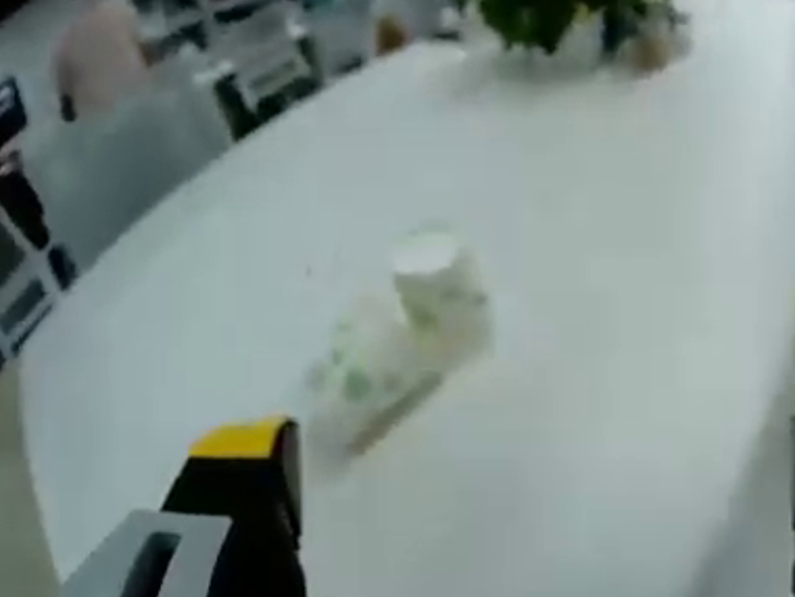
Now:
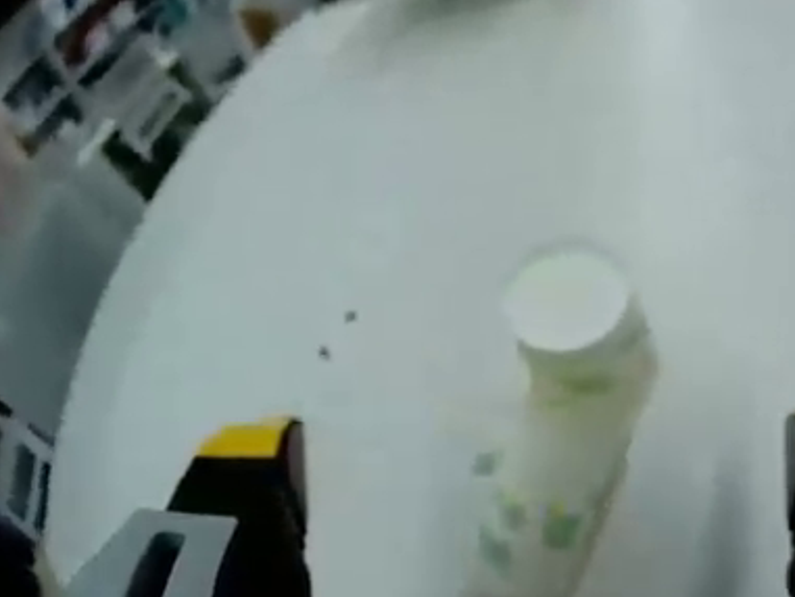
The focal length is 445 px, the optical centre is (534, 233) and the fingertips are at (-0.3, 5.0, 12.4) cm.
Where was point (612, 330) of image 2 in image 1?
[442, 271]
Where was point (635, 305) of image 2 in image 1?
[468, 266]
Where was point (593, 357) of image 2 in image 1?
[426, 287]
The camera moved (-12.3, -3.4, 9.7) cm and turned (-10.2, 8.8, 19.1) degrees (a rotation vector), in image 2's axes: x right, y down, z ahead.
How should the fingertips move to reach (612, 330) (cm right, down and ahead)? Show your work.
In image 1: (442, 271)
Lens distortion: small
With the camera's turn undone = (442, 271) rotated by (10.2, -8.8, -19.1) degrees = (375, 234)
Parallax in x = 375 − 612 = -237 px
Pixels from centre = 375 − 534 = -159 px
Depth = (focal length × move right − pixels from centre × move ahead) / parallax = (445 × (-12.3) − (-159) × 9.7) / (-237) = (-5473.5 − (-1542.3)) / (-237) = -3931.2 / (-237) = 16.6 cm
Right of the camera = (x − centre x) × depth / focal length = (612 − 534) × 16.6 / 445 = 2.9 cm
Down from the camera = (y − centre y) × depth / focal length = (330 − 233) × 16.6 / 445 = 3.6 cm
From the fingertips = (right, down, depth) − fingertips = (2.9, 3.6, 16.6) − (-0.3, 5.0, 12.4) = (3.2, -1.4, 4.2) cm
Is that point where the fingertips would close? no
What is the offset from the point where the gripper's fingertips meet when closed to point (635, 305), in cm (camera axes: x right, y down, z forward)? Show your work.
In image 1: (468, 266)
Lens distortion: small
With the camera's turn undone = (468, 266) rotated by (10.2, -8.8, -19.1) degrees = (399, 220)
Parallax in x = 399 − 635 = -236 px
Pixels from centre = 399 − 534 = -135 px
Depth = (focal length × move right − pixels from centre × move ahead) / parallax = (445 × (-12.3) − (-135) × 9.7) / (-236) = (-5473.5 − (-1309.5)) / (-236) = -4164 / (-236) = 17.6 cm
Right of the camera = (x − centre x) × depth / focal length = (635 − 534) × 17.6 / 445 = 4.0 cm
Down from the camera = (y − centre y) × depth / focal length = (305 − 233) × 17.6 / 445 = 2.8 cm
From the fingertips = (right, down, depth) − fingertips = (4.0, 2.8, 17.6) − (-0.3, 5.0, 12.4) = (4.3, -2.2, 5.2) cm
Is that point where the fingertips would close? no
